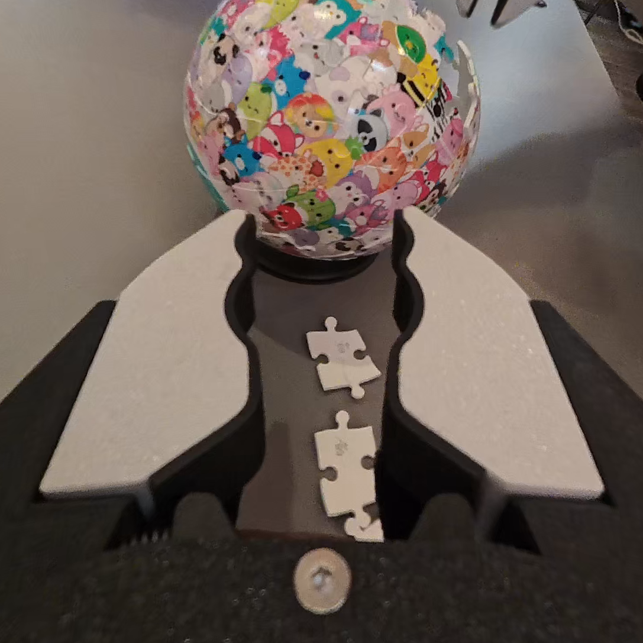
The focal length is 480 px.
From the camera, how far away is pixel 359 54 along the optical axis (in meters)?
0.145

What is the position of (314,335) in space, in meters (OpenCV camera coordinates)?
(-0.003, 0.004, 0.225)

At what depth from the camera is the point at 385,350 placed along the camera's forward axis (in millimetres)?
233

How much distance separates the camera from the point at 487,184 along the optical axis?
1.043ft

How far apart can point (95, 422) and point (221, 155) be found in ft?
0.399

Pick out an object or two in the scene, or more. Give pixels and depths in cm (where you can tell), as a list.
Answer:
- black ring stand (314,265)
- puzzle ball (330,105): 14.9 cm

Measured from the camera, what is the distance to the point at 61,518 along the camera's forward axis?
63 millimetres

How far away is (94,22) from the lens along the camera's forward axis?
323mm

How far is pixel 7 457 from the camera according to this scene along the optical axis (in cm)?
6.9

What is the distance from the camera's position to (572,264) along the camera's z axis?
29.3 centimetres

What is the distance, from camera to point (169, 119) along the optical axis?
0.937ft

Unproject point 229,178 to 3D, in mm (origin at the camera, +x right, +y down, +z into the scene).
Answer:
(-34, -55, 172)

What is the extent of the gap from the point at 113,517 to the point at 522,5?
233 mm

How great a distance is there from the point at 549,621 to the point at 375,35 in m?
0.156
